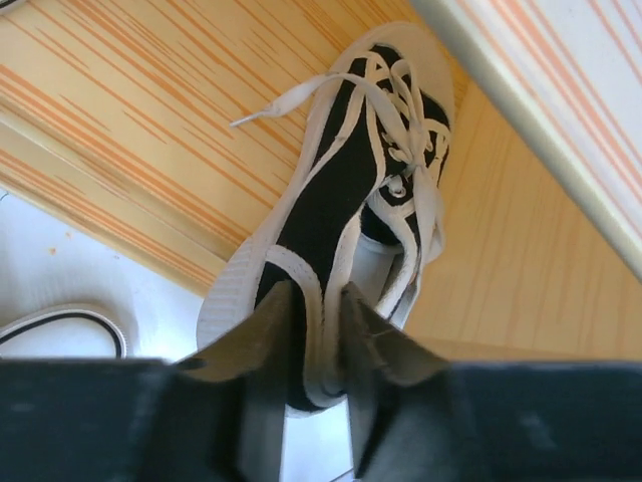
Prompt: camera to point (100, 15) distance pls
Response: around 0.179 meters

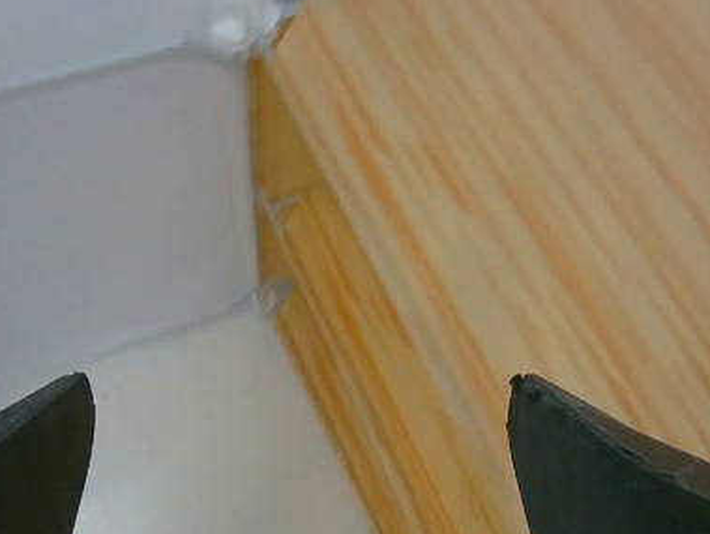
Prompt: camera to point (122, 162) distance pls
Response: around 0.404 meters

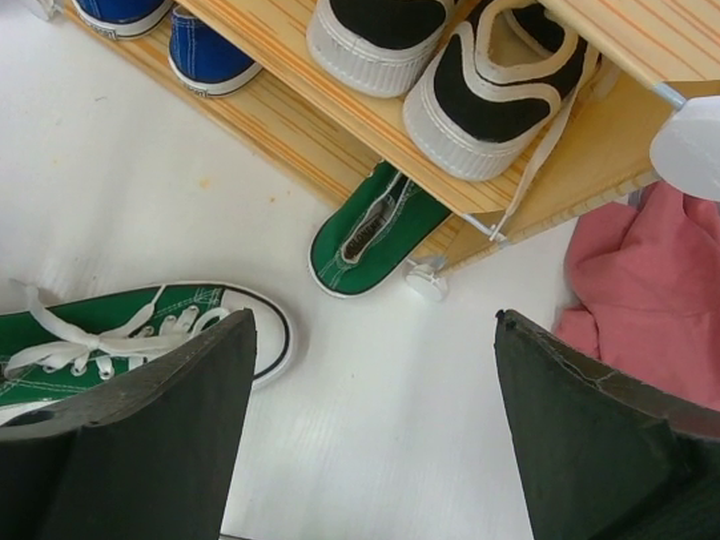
Prompt: camera to point (136, 137) distance pls
Response: around 0.436 meters

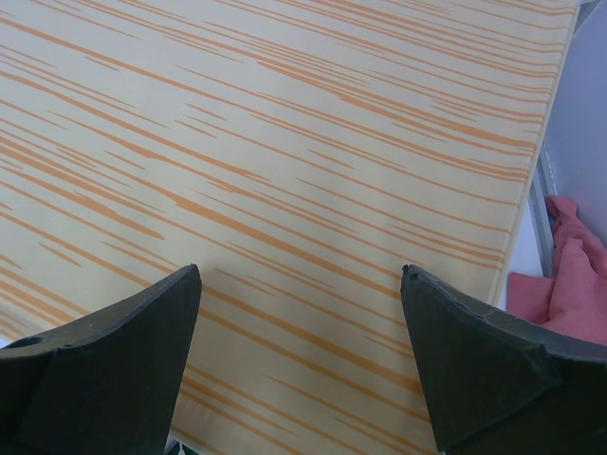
Prompt: camera to point (605, 156) distance pls
Response: around 0.475 meters

